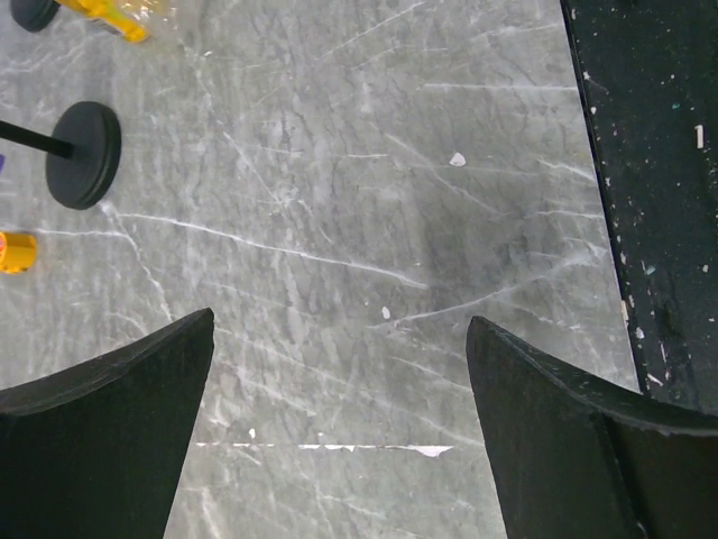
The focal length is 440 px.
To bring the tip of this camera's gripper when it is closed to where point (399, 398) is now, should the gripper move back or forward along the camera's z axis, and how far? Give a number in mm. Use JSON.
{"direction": "forward", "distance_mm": 128}

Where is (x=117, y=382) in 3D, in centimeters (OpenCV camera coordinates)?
(-5.0, 2.3, 9.0)

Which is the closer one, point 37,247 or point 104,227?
point 104,227

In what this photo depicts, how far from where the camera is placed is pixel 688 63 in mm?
218

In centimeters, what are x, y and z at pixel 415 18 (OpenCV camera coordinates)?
(4.0, -17.3, 29.7)

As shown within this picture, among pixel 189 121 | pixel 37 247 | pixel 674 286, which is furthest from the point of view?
pixel 37 247

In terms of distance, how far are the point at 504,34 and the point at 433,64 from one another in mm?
46

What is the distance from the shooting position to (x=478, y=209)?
265 mm

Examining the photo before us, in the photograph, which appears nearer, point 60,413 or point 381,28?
point 60,413

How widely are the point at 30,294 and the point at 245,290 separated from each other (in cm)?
32.7

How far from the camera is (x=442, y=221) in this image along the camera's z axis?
274mm

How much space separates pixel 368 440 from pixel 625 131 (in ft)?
0.768

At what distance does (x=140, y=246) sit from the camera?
41.4 cm

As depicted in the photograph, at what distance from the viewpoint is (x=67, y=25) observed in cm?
51.8

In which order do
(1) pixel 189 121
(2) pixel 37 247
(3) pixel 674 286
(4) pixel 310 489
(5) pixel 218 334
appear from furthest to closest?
(2) pixel 37 247 > (1) pixel 189 121 > (5) pixel 218 334 > (4) pixel 310 489 > (3) pixel 674 286

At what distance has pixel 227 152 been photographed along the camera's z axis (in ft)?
1.215

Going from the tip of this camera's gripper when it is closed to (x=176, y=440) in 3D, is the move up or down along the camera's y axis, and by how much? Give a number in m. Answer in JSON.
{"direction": "down", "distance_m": 0.029}

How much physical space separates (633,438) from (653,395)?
19.2cm

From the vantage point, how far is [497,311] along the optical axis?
0.833 feet

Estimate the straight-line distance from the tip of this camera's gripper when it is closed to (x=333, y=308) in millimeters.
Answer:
158

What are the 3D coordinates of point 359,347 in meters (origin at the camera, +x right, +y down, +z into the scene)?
(0.001, 0.050, 0.294)

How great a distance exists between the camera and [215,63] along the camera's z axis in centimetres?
38.7

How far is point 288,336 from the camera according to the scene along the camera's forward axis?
0.322 meters

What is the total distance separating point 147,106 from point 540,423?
1.513ft

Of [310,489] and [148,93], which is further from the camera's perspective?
[148,93]

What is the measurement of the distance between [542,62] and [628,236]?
0.113 m

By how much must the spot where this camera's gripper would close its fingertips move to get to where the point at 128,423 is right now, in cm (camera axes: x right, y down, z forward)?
(-4.4, 1.5, -5.4)
